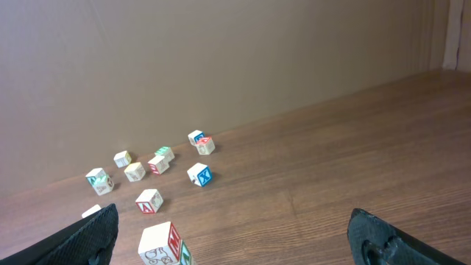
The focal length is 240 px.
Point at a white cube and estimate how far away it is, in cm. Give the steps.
Pixel: (135, 171)
Edges: (126, 176), (143, 168)
Apparent size = √((143 - 126)² + (176 - 168)²) = 19 px
Real size ≈ 4.1 cm
Distance = focal length × real size / apparent size = 240 × 4.1 / 19 = 51.8 cm
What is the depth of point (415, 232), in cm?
25.7
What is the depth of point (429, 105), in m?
0.466
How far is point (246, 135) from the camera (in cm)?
58.0
